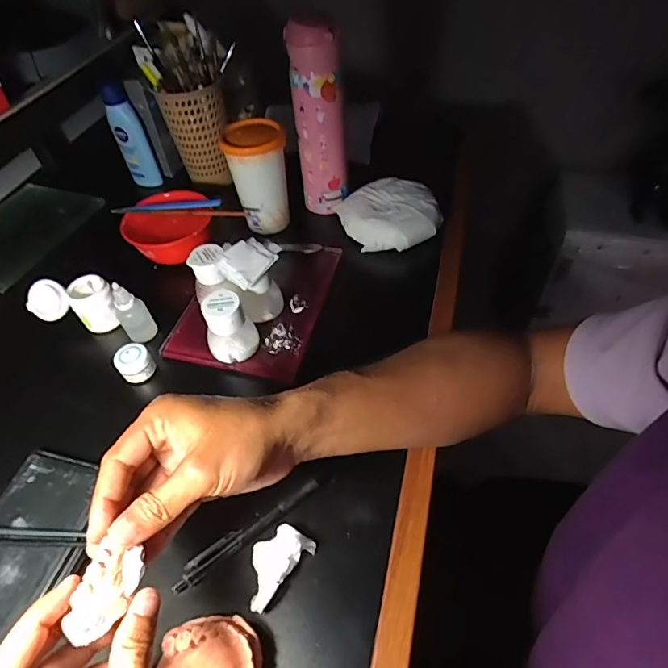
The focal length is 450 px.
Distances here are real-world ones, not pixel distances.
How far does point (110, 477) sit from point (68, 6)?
0.705 m

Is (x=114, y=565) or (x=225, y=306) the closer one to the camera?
(x=114, y=565)

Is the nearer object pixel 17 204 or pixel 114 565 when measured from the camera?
pixel 114 565

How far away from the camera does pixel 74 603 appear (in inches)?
9.22

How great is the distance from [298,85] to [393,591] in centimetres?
50.2

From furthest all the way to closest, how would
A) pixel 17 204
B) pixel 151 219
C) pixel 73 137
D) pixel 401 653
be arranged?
pixel 73 137 > pixel 17 204 > pixel 151 219 > pixel 401 653

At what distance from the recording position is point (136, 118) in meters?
0.626

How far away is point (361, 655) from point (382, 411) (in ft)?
0.544

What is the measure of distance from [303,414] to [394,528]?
0.413ft

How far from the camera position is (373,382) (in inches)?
13.30

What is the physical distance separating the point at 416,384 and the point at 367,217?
0.281m

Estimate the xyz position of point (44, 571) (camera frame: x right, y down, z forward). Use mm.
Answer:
(-213, 175, 335)

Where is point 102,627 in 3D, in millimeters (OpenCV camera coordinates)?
(-119, 150, 233)

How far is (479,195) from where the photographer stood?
111.0 cm

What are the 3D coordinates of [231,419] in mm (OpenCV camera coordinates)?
(-66, 54, 289)

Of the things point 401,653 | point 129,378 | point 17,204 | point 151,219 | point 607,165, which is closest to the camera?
point 401,653

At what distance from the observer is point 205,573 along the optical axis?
13.48 inches

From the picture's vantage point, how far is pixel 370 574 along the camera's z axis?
34.2 centimetres

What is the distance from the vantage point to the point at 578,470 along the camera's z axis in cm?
73.1

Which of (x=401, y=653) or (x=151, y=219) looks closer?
(x=401, y=653)

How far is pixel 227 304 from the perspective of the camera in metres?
0.427

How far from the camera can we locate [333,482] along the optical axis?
382 mm

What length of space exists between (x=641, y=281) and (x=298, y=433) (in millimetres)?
1000
